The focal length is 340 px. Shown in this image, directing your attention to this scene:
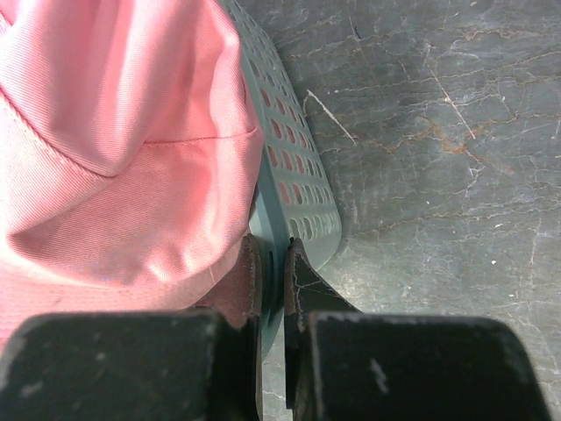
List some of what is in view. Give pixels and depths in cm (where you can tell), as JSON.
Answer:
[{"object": "pink hat", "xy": [114, 149], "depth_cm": 10.5}, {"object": "perforated wall", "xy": [298, 167]}]

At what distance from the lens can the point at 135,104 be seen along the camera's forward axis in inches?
4.22

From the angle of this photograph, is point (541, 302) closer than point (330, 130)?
Yes

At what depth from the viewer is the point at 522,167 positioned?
9.39 inches

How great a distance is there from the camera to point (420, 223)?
27.2 centimetres

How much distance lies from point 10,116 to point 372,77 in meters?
0.259

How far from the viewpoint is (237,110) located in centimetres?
12.1

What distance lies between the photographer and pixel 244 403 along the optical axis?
0.055 meters

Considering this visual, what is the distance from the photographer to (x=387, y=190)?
282mm

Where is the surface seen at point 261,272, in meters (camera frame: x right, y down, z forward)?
(-0.006, 0.018, 0.104)

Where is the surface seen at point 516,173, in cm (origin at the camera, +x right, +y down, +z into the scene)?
(16.8, -2.7, 24.0)

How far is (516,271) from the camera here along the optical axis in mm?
243

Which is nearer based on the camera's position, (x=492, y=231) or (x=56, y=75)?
(x=56, y=75)

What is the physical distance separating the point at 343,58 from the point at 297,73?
0.043 metres

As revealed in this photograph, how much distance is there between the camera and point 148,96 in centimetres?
10.9

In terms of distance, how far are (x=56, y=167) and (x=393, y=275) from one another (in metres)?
0.253

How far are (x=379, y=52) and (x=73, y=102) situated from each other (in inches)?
9.86

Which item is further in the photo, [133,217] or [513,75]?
[513,75]
